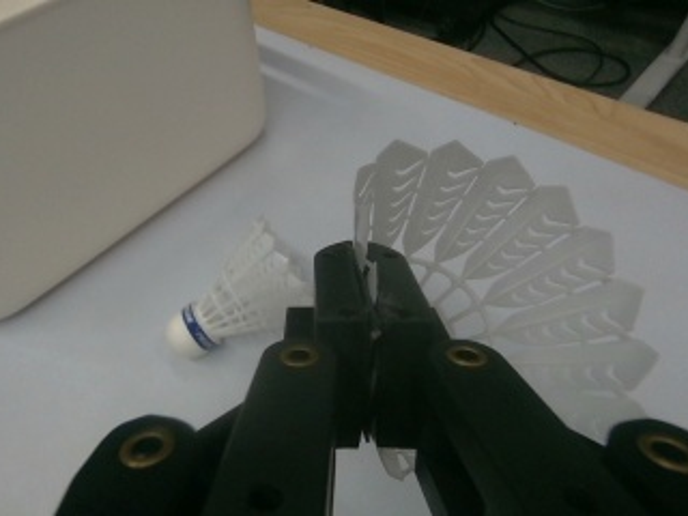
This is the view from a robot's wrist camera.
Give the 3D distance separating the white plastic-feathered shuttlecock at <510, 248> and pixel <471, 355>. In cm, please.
10.4

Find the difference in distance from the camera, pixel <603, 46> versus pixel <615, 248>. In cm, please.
126.7

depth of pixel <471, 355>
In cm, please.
7.5

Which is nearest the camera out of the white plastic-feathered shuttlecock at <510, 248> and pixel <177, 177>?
white plastic-feathered shuttlecock at <510, 248>

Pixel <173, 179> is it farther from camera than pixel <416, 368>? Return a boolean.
True

